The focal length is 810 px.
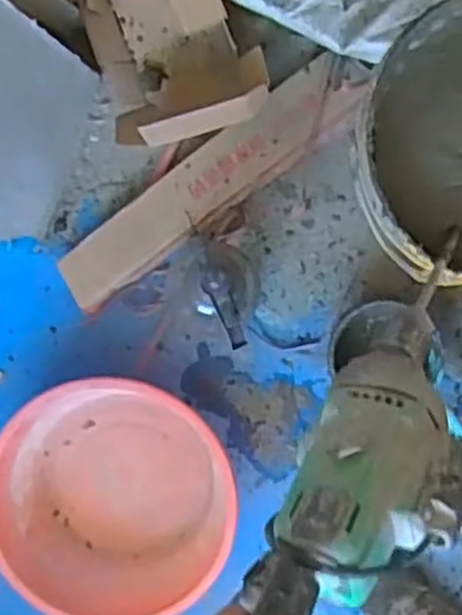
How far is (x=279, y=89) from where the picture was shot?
1.136 m

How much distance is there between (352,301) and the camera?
46.76 inches

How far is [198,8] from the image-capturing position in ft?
3.621

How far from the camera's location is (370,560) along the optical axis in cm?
55.1

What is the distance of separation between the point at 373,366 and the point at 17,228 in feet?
1.963

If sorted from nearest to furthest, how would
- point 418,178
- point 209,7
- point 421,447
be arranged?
point 421,447, point 418,178, point 209,7

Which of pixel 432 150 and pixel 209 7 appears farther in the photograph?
pixel 209 7

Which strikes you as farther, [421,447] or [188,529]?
[188,529]

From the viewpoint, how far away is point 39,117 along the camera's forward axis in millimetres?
1034

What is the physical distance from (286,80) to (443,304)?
39.4 cm

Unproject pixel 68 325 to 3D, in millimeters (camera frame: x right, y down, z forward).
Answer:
(-240, 27, 1219)

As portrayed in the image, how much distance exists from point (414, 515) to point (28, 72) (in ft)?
2.216

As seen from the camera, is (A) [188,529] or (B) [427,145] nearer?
(B) [427,145]

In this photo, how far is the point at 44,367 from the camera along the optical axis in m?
1.226

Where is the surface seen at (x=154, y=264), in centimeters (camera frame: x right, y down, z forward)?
(-11.0, -6.2, 117.6)

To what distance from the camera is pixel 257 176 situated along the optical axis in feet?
3.791

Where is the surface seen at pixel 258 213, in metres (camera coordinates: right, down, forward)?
(0.040, -0.138, 1.179)

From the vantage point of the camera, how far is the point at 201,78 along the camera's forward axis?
1.186 metres

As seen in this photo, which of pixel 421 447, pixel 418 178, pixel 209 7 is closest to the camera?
pixel 421 447

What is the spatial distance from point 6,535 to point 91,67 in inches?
25.96

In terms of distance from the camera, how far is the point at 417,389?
2.083 ft

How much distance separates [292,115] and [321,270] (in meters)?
0.228

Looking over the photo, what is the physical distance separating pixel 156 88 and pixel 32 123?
23.3cm
